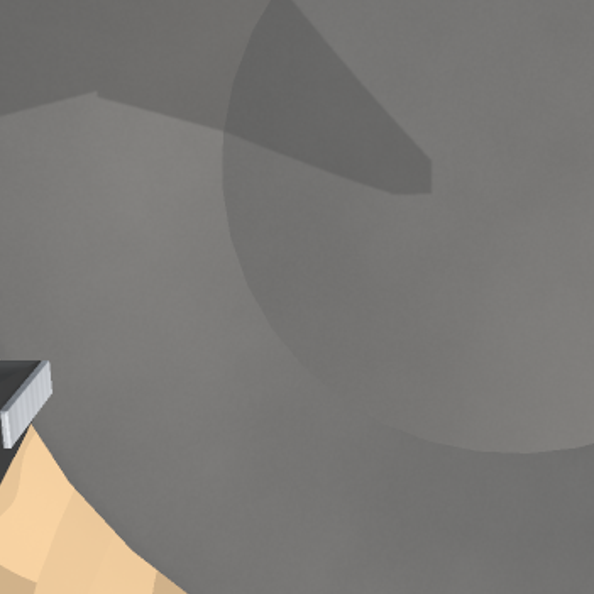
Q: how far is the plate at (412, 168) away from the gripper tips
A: Approximately 5.1 cm.
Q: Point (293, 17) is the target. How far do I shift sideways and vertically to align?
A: Left 0.9 cm, then up 5.4 cm.
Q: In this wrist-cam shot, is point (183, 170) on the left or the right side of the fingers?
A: Left.
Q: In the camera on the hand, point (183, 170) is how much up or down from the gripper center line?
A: Up 2.5 cm.
